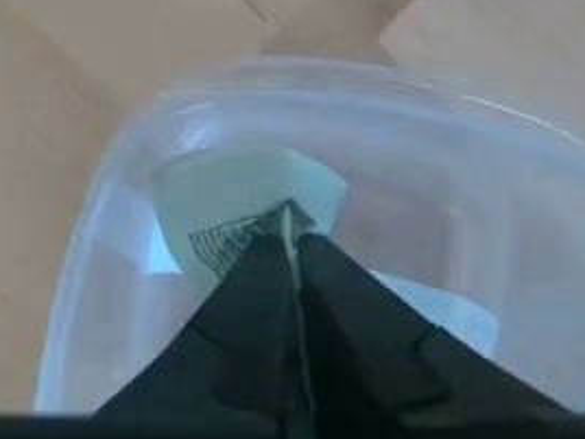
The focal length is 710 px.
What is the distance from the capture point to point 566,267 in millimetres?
152

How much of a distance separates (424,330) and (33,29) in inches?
4.37

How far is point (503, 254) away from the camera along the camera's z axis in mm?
151

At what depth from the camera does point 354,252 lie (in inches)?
5.93

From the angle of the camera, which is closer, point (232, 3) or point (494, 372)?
point (494, 372)

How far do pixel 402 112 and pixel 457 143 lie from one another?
0.042 feet

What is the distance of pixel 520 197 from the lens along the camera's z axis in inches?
5.87

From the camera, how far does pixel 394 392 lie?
63mm

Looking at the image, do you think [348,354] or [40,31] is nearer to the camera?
[348,354]

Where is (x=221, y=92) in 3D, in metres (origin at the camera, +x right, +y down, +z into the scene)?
(-0.015, -0.027, 0.145)

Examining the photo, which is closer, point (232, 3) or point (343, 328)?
point (343, 328)

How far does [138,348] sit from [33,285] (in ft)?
0.089

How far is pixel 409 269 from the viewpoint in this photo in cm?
15.1

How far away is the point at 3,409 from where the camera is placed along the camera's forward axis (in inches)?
6.22

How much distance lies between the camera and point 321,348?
0.269 feet

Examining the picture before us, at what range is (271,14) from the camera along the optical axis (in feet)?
0.471

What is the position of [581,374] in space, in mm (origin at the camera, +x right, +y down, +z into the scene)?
(59, 32, 155)

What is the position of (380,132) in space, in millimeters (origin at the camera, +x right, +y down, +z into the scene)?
(18, -18, 146)

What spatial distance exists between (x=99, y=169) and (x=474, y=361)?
102 mm

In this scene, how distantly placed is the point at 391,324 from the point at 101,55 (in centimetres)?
9.8

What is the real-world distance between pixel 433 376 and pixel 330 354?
0.016 meters
